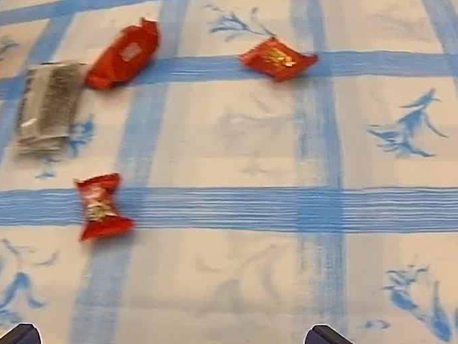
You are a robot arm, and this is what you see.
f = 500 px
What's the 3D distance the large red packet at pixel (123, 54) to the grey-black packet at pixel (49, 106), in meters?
About 0.065 m
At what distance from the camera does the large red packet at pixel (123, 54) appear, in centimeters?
About 34.4 cm
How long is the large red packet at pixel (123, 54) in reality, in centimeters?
About 6.5 cm
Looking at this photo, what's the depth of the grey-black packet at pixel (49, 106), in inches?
About 13.0 in
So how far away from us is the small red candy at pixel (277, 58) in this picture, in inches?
About 12.4 in
